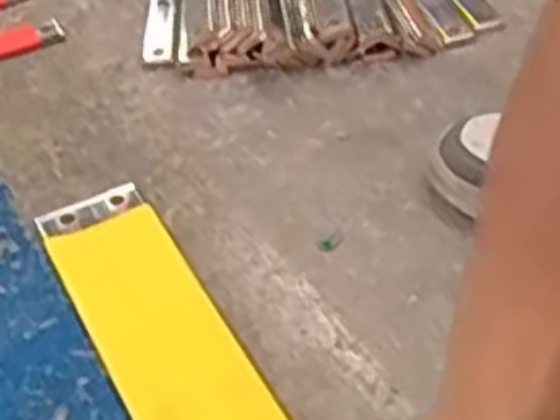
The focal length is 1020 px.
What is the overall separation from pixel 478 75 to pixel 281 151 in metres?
0.181

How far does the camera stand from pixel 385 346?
638mm

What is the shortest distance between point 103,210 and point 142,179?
1.78 inches

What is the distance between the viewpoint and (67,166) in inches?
30.92

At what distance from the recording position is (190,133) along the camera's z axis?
2.618 feet

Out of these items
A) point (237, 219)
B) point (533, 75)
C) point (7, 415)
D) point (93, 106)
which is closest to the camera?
point (533, 75)

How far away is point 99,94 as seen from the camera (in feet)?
2.776

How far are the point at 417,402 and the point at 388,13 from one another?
1.256 feet

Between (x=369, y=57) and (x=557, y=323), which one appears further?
(x=369, y=57)

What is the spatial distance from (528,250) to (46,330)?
1.241 feet

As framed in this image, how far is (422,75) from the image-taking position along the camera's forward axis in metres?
0.835

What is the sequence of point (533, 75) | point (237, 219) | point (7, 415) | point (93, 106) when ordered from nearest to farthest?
point (533, 75)
point (7, 415)
point (237, 219)
point (93, 106)

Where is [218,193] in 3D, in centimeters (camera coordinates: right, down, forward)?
(-4.5, -1.2, 74.8)

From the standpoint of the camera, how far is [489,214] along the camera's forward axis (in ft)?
1.280

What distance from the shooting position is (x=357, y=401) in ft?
2.002

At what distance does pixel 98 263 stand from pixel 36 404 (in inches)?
4.63

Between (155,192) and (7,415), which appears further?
(155,192)

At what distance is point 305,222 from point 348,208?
0.107ft

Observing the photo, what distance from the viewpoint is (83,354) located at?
2.123ft

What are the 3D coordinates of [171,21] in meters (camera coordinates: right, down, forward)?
(-0.095, -0.165, 0.889)

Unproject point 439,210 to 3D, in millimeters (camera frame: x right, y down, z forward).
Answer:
(111, 0, 712)

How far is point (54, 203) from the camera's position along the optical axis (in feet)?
2.459

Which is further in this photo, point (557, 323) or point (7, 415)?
point (7, 415)
